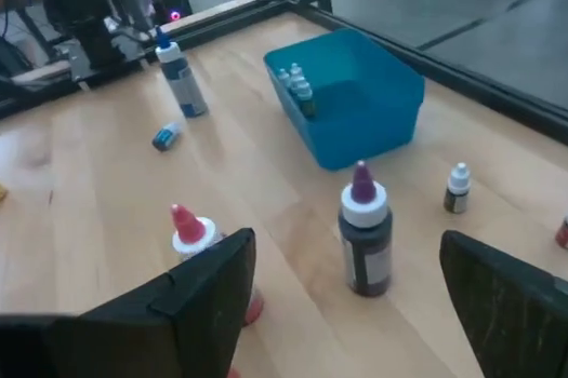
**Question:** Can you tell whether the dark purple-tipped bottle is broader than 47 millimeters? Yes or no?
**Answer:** No

